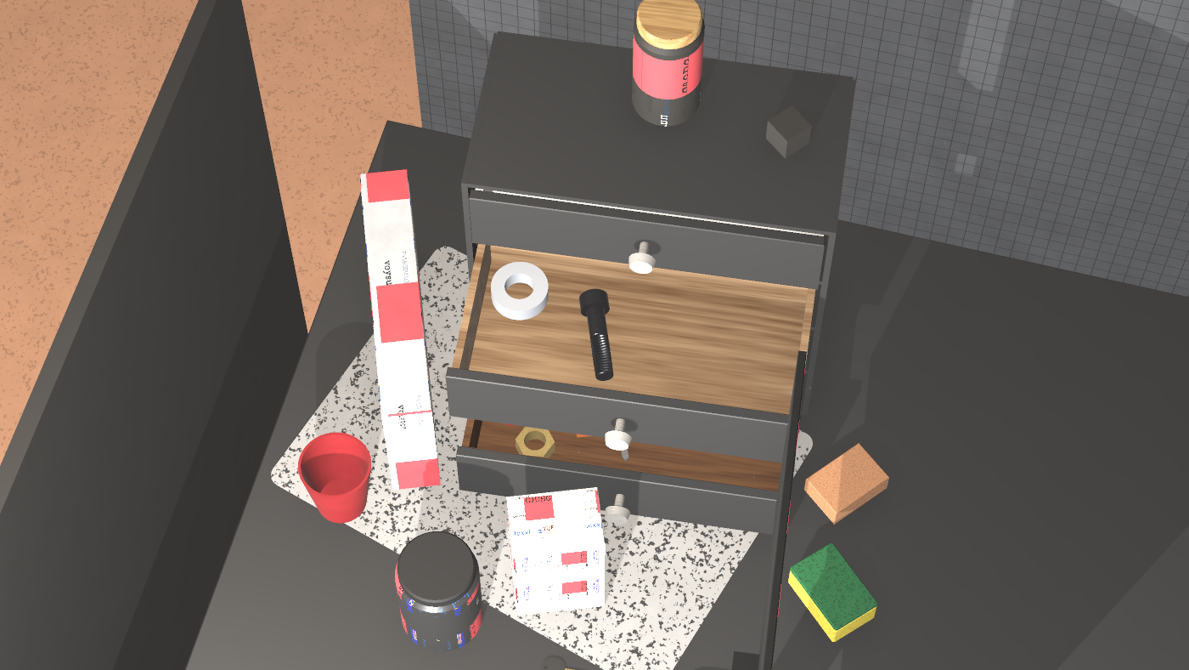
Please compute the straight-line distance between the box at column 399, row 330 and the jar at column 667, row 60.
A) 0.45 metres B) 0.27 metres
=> A) 0.45 metres
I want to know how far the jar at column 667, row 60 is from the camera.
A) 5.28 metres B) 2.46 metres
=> B) 2.46 metres
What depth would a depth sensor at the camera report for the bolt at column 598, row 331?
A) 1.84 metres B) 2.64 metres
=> B) 2.64 metres
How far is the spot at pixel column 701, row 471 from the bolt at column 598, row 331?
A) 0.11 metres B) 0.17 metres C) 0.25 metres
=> C) 0.25 metres
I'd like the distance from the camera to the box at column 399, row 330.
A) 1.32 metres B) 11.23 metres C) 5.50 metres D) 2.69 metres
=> D) 2.69 metres
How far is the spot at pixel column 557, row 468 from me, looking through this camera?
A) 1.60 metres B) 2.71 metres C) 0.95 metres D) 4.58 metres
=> B) 2.71 metres
